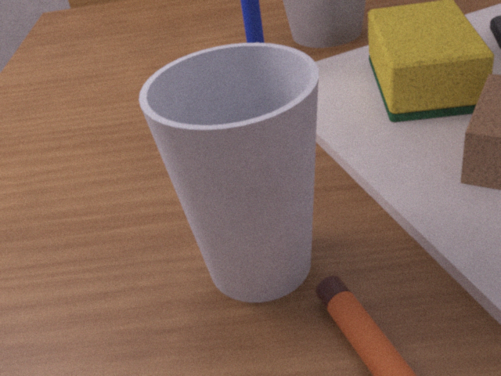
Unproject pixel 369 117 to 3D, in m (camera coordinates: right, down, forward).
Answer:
(0.078, -0.046, 0.388)

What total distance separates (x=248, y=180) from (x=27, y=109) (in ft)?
1.049

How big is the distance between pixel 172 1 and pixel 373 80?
308 mm

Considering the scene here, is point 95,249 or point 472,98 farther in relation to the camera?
point 472,98

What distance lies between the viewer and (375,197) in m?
0.331

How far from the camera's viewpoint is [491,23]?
45.9 cm

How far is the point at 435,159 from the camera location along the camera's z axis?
34.2cm

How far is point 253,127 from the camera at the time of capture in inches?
8.42

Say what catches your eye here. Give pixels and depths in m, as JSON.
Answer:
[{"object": "sponge", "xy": [427, 60], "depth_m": 0.354}]

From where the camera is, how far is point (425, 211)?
0.308 meters

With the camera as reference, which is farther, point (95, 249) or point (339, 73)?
point (339, 73)

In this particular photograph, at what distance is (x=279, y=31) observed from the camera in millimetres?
542

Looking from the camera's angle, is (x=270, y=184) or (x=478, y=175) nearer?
(x=270, y=184)

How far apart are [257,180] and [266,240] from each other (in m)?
0.035

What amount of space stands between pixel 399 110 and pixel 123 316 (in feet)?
0.688

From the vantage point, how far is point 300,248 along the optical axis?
0.272 meters

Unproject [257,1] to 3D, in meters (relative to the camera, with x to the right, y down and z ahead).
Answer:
(0.005, -0.131, 0.414)

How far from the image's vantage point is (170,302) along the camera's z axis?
292mm
